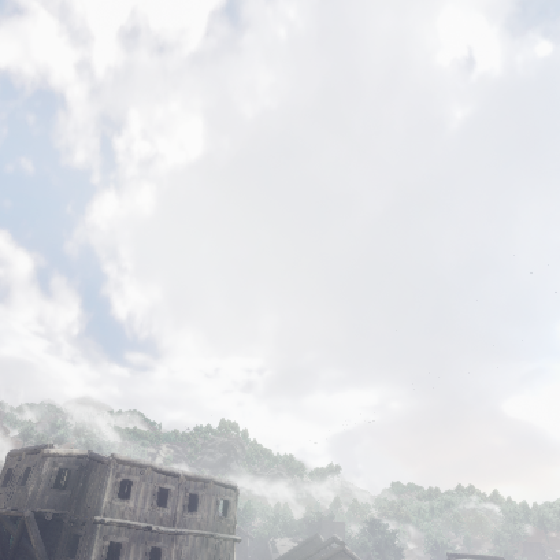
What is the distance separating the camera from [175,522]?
21349 mm

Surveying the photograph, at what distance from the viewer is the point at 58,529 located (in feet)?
63.2

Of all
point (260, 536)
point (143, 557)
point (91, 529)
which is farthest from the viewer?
point (260, 536)

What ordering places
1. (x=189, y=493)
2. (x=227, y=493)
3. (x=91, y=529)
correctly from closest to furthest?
1. (x=91, y=529)
2. (x=189, y=493)
3. (x=227, y=493)

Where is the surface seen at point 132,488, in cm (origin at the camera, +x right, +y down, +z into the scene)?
(-740, 1061, 2012)

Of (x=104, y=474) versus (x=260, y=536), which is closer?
(x=104, y=474)

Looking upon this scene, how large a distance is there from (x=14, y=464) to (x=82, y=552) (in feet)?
21.5

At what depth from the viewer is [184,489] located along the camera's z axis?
22554 mm

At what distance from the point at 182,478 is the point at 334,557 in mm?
15434

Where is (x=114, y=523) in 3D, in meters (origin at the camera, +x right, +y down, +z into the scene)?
(-7.76, 11.60, 18.63)

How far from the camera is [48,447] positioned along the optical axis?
1983 cm

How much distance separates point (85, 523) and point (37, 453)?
170 inches

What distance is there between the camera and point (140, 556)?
1919 cm

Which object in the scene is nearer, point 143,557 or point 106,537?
point 106,537

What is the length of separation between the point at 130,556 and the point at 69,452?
5834 mm

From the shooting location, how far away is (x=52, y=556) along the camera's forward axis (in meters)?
18.4

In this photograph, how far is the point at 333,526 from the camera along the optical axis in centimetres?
7641

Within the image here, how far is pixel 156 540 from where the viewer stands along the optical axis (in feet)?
66.3

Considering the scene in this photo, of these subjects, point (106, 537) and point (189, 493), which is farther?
point (189, 493)

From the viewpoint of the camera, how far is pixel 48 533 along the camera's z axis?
19.6 meters

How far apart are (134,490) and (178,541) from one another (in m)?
3.74

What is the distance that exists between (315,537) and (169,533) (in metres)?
27.7

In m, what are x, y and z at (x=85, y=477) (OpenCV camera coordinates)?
(-9.93, 10.30, 20.36)
